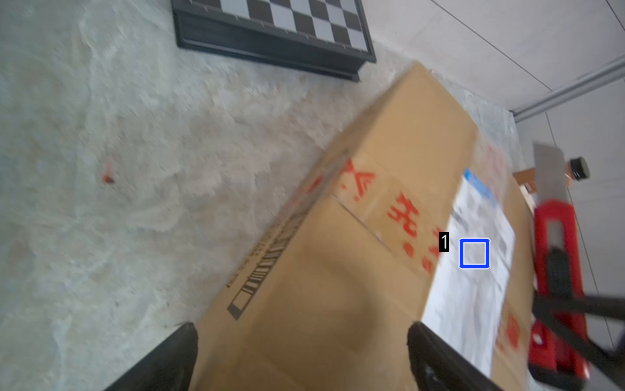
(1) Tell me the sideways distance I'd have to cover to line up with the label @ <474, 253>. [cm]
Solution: 12.6cm to the right
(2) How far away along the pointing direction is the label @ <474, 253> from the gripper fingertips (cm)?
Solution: 6.4cm
